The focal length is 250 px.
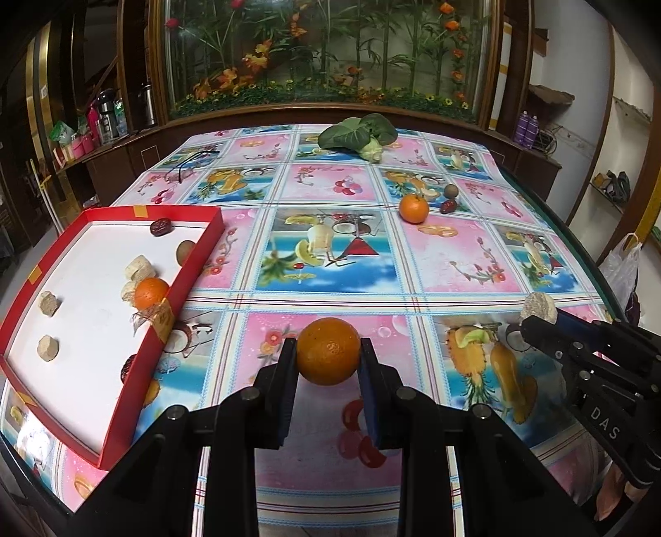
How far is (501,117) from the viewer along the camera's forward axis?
42.00 inches

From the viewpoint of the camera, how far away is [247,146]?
0.46 metres

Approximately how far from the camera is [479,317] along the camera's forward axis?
19.2cm

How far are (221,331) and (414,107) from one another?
140.6cm

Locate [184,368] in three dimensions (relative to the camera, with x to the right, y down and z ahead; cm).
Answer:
(-10.3, 6.4, 15.4)

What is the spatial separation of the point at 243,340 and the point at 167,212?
7.60 inches

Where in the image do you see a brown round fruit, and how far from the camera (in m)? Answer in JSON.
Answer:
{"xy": [185, 252], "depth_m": 0.205}

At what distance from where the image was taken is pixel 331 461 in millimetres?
119

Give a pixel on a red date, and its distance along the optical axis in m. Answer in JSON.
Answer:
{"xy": [160, 226], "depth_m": 0.240}

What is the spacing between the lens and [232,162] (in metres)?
0.41

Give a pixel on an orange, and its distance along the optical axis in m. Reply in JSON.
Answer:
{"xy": [329, 351], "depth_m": 0.103}

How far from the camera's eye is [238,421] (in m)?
0.06

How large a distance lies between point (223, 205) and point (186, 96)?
1.31 m

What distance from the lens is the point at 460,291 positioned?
0.21 meters

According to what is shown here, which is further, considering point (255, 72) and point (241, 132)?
point (255, 72)

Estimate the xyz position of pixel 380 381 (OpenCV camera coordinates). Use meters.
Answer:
(0.019, 0.037, 0.086)

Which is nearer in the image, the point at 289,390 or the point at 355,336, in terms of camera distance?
the point at 289,390

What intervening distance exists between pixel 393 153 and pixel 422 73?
1049 millimetres

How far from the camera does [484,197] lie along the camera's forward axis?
0.36 meters

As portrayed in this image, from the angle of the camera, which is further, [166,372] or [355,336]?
[166,372]
